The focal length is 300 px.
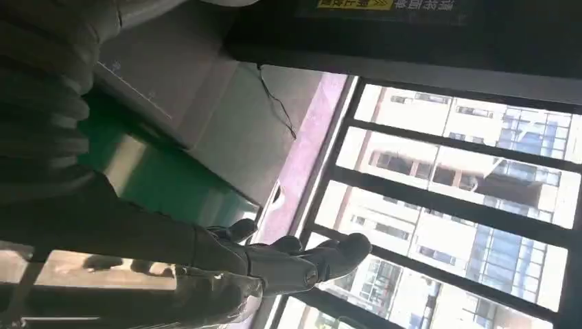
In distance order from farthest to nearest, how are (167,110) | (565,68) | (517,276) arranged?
(517,276)
(167,110)
(565,68)

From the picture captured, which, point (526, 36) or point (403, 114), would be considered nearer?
point (526, 36)

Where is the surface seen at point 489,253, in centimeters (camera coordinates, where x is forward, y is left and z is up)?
(230.8, -155.0, -68.7)

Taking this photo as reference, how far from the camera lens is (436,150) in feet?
8.863

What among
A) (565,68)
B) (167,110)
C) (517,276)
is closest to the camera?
(565,68)

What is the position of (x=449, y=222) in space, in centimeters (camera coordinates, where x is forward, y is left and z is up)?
(248.5, -132.8, -47.1)

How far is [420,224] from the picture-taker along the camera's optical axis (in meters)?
2.560

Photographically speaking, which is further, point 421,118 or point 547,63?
point 421,118

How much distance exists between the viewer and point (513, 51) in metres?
0.266

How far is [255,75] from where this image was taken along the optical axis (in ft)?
1.744

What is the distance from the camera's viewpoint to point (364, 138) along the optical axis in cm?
299.3

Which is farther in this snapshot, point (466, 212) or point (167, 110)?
point (466, 212)

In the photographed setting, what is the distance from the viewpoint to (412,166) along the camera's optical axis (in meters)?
2.737

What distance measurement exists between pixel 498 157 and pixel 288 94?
255.8 centimetres

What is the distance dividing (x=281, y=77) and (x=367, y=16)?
294mm

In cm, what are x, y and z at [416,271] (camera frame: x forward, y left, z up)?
(241.9, -102.8, -85.8)

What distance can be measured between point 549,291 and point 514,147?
112.2 centimetres

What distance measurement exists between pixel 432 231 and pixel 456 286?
1.470ft

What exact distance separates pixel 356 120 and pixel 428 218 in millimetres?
1147

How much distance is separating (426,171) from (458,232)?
1.914 ft

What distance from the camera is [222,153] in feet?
1.672

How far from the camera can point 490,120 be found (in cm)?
262.6

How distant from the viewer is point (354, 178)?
9.499ft
